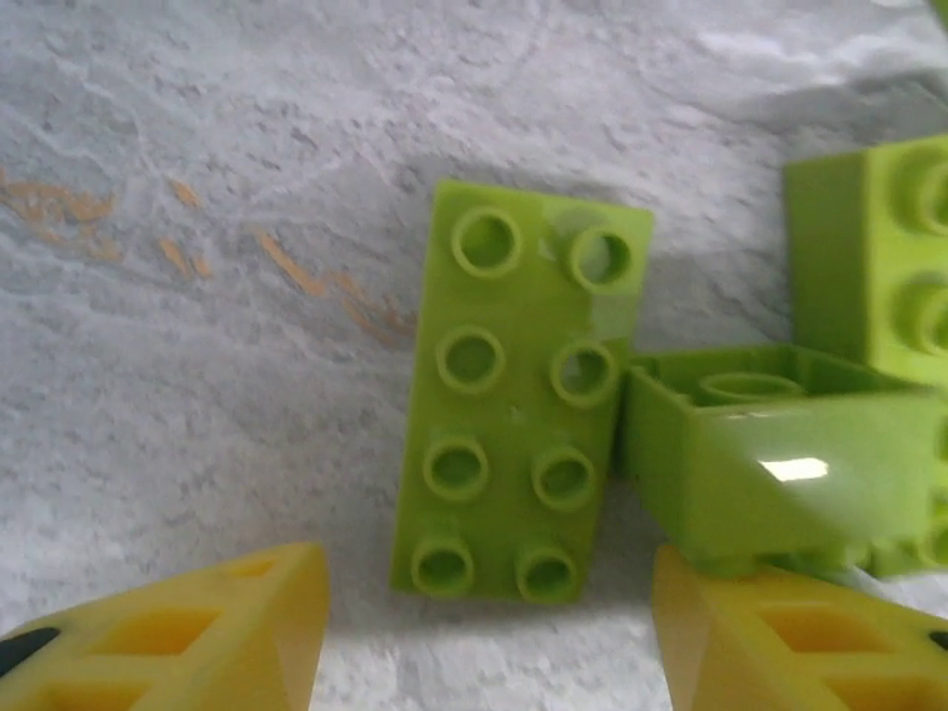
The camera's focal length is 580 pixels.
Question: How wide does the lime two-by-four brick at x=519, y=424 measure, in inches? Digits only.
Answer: 1.2

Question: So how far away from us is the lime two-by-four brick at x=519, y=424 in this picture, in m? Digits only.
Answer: 0.084

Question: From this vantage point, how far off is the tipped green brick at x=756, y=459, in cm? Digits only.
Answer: 6.8

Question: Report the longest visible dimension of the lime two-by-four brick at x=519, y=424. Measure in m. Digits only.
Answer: 0.061

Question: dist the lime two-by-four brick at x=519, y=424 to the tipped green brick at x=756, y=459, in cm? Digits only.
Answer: 3.2

